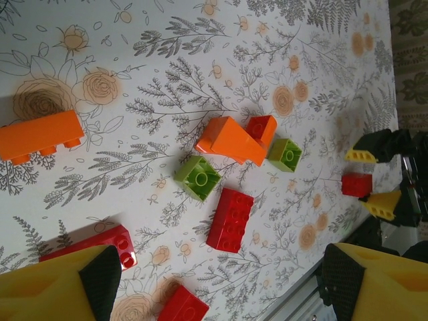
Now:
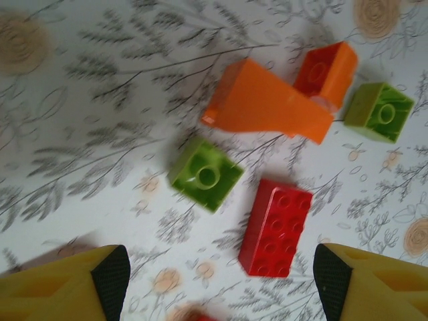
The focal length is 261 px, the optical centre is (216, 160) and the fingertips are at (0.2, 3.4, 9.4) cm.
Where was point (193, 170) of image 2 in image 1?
[194, 174]
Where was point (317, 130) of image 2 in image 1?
[259, 160]
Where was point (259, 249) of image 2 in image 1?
[223, 231]
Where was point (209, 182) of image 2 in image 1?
[201, 182]
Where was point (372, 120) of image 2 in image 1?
[283, 158]
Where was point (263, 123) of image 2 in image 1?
[235, 151]
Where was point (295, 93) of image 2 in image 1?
[250, 137]
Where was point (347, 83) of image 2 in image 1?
[272, 136]
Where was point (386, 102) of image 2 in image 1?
[289, 149]
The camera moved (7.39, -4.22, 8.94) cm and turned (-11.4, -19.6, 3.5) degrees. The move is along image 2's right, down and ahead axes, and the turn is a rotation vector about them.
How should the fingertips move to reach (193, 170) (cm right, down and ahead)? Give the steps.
In image 1: (194, 174)
Lens distortion: small
Corrected for the turn = (194, 174) rotated by (11.4, 19.6, -3.5) degrees = (285, 119)
Parallax in x = 285 − 193 = 92 px
Pixels from centre = 285 − 216 = 69 px
Depth = (focal length × move right − pixels from centre × move ahead) / parallax = (261 × 7.39 − 69 × 8.94) / 92 = (1928.79 − 616.86) / 92 = 1311.93 / 92 = 14.3 cm
Right of the camera = (x − centre x) × depth / focal length = (193 − 216) × 14.3 / 261 = -1.3 cm
Down from the camera = (y − centre y) × depth / focal length = (170 − 160) × 14.3 / 261 = 0.5 cm
From the fingertips = (right, down, depth) − fingertips = (-1.3, 0.5, 14.3) − (0.2, 3.4, 9.4) = (-1.5, -2.9, 4.9) cm
Is that point where the fingertips would close? no
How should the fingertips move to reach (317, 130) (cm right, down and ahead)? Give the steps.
In image 1: (259, 160)
Lens distortion: small
Corrected for the turn = (259, 160) rotated by (11.4, 19.6, -3.5) degrees = (361, 97)
Parallax in x = 361 − 317 = 44 px
Pixels from centre = 361 − 216 = 145 px
Depth = (focal length × move right − pixels from centre × move ahead) / parallax = (261 × 7.39 − 145 × 8.94) / 44 = (1928.79 − 1296.3) / 44 = 632.49 / 44 = 14.4 cm
Right of the camera = (x − centre x) × depth / focal length = (317 − 216) × 14.4 / 261 = 5.6 cm
Down from the camera = (y − centre y) × depth / focal length = (130 − 160) × 14.4 / 261 = -1.7 cm
From the fingertips = (right, down, depth) − fingertips = (5.6, -1.7, 14.4) − (0.2, 3.4, 9.4) = (5.4, -5.1, 5.0) cm
Is that point where the fingertips would close? no
